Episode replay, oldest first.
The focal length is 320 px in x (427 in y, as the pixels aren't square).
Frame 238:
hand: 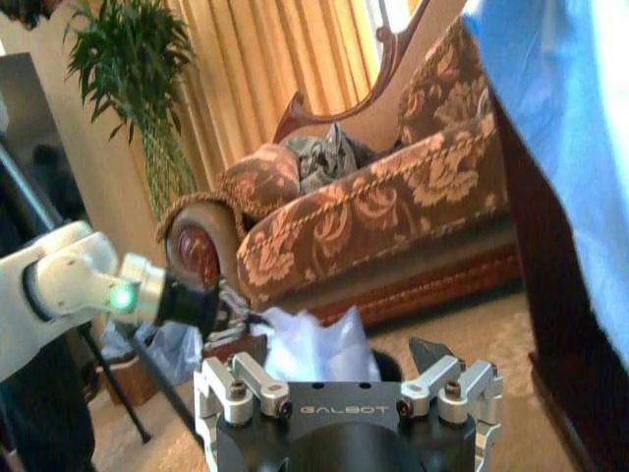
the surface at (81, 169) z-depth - 8.1 ft
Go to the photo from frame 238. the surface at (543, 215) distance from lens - 2.0 ft
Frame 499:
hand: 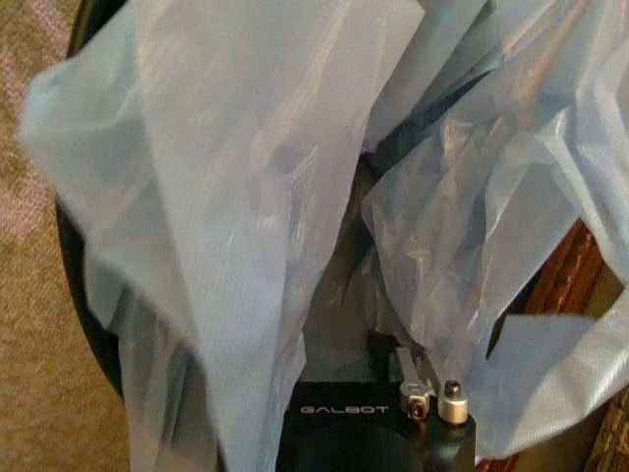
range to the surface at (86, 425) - 1.1 ft
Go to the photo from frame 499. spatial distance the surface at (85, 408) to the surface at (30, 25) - 0.9 ft
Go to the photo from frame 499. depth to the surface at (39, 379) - 1.1 ft
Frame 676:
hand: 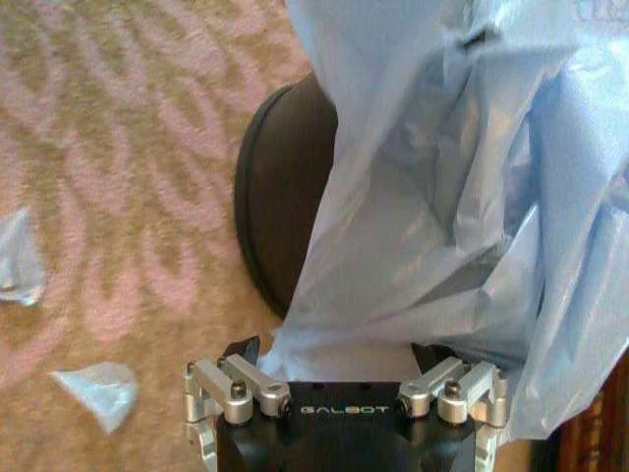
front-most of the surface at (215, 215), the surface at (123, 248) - the surface at (123, 248)
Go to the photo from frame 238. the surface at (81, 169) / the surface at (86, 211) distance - 1.3 ft
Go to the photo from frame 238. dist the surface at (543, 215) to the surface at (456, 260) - 1.4 ft
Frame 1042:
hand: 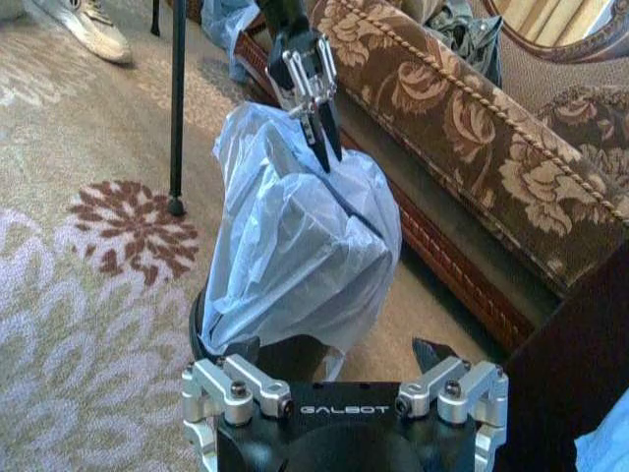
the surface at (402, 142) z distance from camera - 2.9 ft
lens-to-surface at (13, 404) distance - 1.1 ft
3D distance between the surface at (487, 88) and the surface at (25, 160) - 3.2 ft
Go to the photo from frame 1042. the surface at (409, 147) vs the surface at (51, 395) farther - the surface at (409, 147)
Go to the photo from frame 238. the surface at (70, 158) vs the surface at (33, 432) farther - the surface at (70, 158)
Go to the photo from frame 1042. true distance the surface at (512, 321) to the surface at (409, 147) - 1.5 ft
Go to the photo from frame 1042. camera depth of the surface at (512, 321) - 2.9 ft
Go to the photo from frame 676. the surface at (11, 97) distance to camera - 0.8 ft
